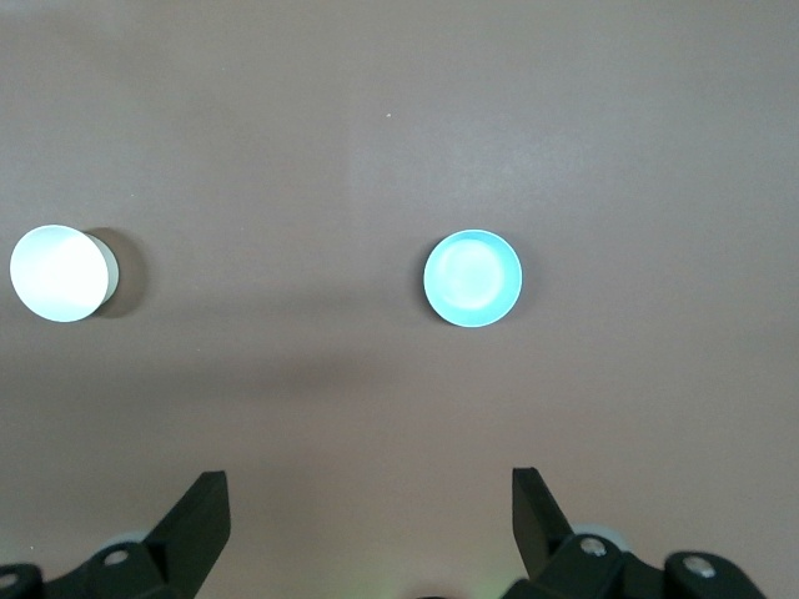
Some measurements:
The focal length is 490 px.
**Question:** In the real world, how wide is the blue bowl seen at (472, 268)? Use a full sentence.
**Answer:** The breadth of the blue bowl seen at (472, 268) is about 12.2 centimetres.

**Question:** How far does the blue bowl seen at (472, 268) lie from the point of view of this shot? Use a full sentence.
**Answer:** The z-distance from the camera to the blue bowl seen at (472, 268) is 62.8 centimetres.

